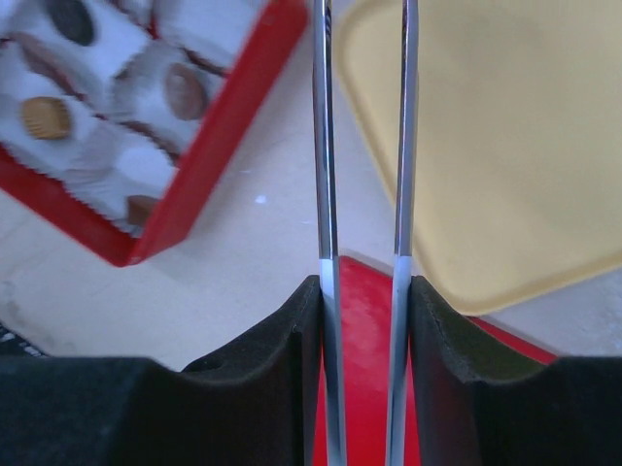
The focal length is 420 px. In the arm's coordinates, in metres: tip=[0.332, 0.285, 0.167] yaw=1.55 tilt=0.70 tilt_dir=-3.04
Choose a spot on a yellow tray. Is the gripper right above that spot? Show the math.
Yellow tray: pixel (596, 128)
Spot straight below the gripper: (390, 218)
Offset right in the image: about 0.131 m
Offset up in the image: about 0.062 m
Image right, in the arm's axes = (cos(yaw), sin(yaw)) = (cos(1.55), sin(1.55)) = (0.021, 1.000)
Image up, in the arm's axes = (-sin(yaw), cos(yaw)) = (-1.000, 0.021)
Move = offset right * image right + offset up * image up = 0.131 * (0.021, 1.000) + 0.062 * (-1.000, 0.021) = (-0.059, 0.132) m
Target = tip + move = (0.332, 0.285) + (-0.059, 0.132) = (0.273, 0.417) m
Distance to move = sqrt((-0.059)^2 + 0.132^2) = 0.145 m
Lined up (within 0.02 m)? 0.145 >= 0.02, so no
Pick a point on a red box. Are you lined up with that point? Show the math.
Red box: pixel (35, 189)
Spot straight below the gripper: (390, 218)
Offset right in the image: about -0.233 m
Offset up in the image: about 0.022 m
Image right, in the arm's axes = (cos(yaw), sin(yaw)) = (cos(1.55), sin(1.55)) = (0.021, 1.000)
Image up, in the arm's axes = (-sin(yaw), cos(yaw)) = (-1.000, 0.021)
Move = offset right * image right + offset up * image up = -0.233 * (0.021, 1.000) + 0.022 * (-1.000, 0.021) = (-0.027, -0.233) m
Target = tip + move = (0.332, 0.285) + (-0.027, -0.233) = (0.305, 0.052) m
Distance to move = sqrt((-0.027)^2 + (-0.233)^2) = 0.235 m
Lined up (within 0.02 m)? 0.235 >= 0.02, so no
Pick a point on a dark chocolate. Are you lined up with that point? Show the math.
Dark chocolate: pixel (70, 24)
Spot straight below the gripper: (390, 218)
Offset right in the image: about -0.211 m
Offset up in the image: about 0.129 m
Image right, in the arm's axes = (cos(yaw), sin(yaw)) = (cos(1.55), sin(1.55)) = (0.021, 1.000)
Image up, in the arm's axes = (-sin(yaw), cos(yaw)) = (-1.000, 0.021)
Move = offset right * image right + offset up * image up = -0.211 * (0.021, 1.000) + 0.129 * (-1.000, 0.021) = (-0.133, -0.208) m
Target = tip + move = (0.332, 0.285) + (-0.133, -0.208) = (0.199, 0.077) m
Distance to move = sqrt((-0.133)^2 + (-0.208)^2) = 0.247 m
Lined up (within 0.02 m)? 0.247 >= 0.02, so no
